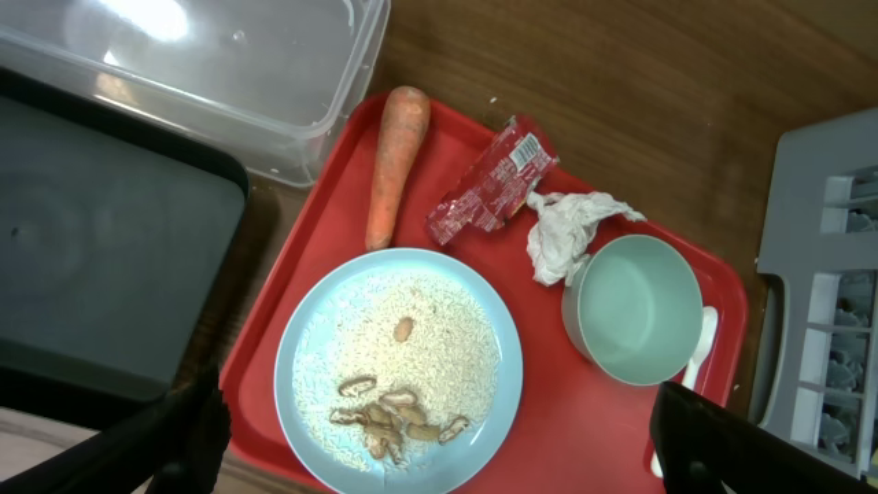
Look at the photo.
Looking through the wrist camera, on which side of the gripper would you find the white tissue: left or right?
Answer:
right
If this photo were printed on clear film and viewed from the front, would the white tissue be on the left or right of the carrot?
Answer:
right
